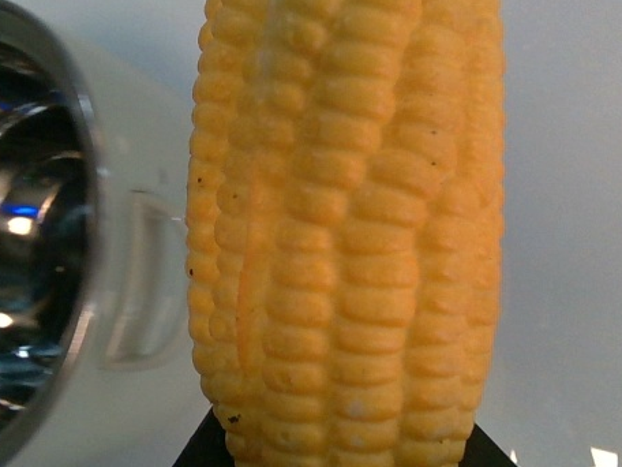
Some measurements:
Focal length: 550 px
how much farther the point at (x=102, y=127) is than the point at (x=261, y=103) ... 140 mm
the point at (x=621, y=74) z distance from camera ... 290 mm
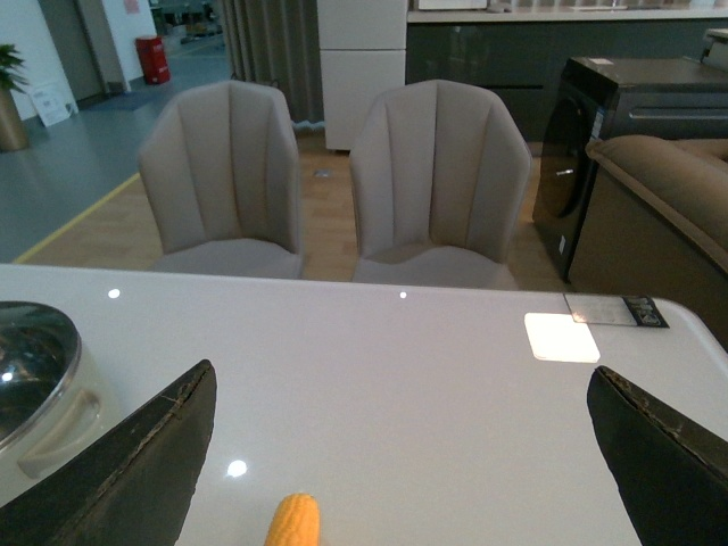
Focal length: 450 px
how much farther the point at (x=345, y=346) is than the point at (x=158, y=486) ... 577 mm
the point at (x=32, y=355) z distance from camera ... 471 mm
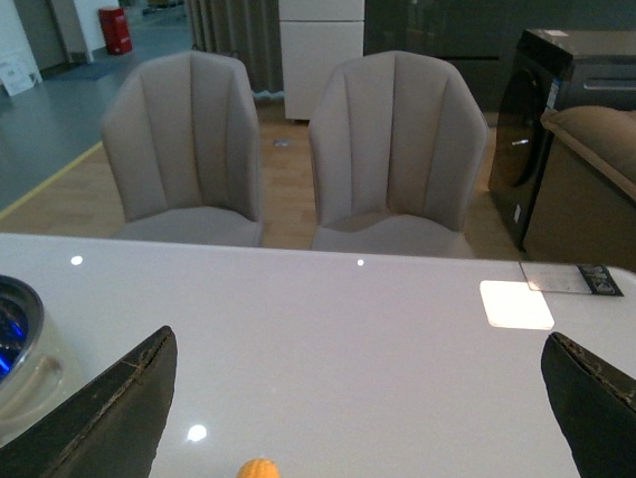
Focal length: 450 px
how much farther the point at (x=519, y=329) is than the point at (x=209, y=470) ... 178 mm
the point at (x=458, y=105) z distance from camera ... 1128 mm
